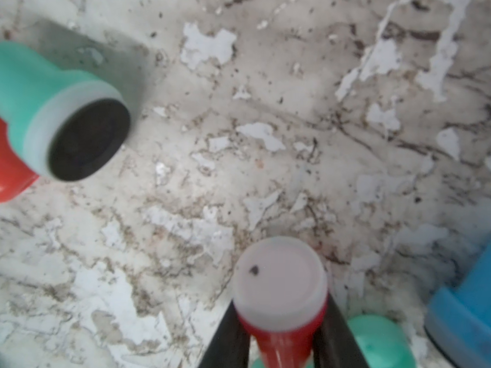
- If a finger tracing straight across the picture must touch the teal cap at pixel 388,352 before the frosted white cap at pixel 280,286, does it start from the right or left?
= right
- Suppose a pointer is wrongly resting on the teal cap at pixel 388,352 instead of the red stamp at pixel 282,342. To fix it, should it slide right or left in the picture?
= left
